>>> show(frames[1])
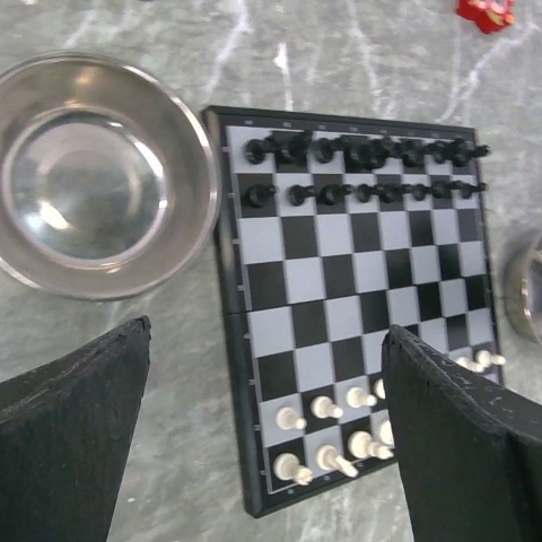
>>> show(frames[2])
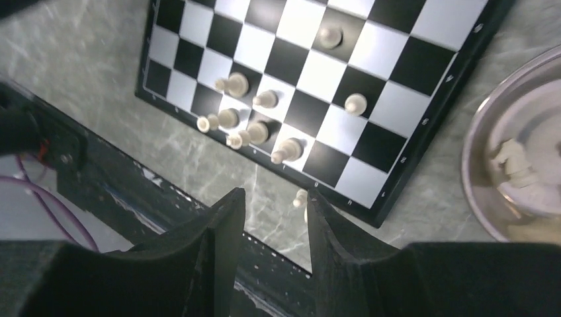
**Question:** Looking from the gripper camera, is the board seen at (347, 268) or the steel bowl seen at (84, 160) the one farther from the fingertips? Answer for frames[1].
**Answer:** the board

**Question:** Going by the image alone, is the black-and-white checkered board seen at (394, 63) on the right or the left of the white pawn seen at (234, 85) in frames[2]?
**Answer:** right

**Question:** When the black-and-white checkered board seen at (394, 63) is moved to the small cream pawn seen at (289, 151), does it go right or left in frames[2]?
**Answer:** left

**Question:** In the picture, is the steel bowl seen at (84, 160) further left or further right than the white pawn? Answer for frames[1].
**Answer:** left

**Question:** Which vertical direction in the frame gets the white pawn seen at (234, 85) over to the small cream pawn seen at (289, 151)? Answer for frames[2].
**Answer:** down

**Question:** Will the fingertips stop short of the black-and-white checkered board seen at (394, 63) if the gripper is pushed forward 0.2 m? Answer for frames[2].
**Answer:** no

